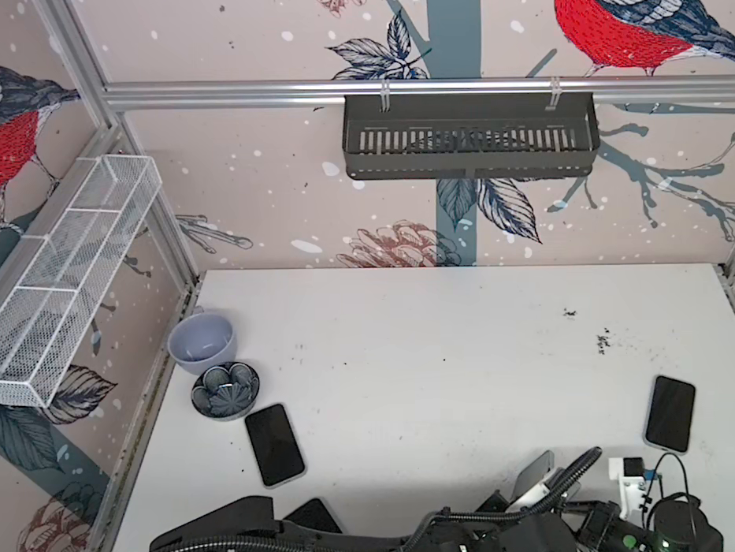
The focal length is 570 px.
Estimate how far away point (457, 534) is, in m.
0.596
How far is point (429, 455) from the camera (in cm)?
96.7
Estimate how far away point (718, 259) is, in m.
1.281
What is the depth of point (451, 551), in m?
0.577
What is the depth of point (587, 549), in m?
0.722
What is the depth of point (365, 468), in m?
0.958
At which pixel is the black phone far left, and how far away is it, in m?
(280, 458), 0.958 m
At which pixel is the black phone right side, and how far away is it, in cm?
(679, 396), 105.2 cm
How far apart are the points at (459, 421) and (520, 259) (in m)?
0.439
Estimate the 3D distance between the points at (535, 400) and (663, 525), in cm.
41.1
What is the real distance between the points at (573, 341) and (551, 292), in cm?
13.4
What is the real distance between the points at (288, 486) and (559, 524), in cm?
48.9
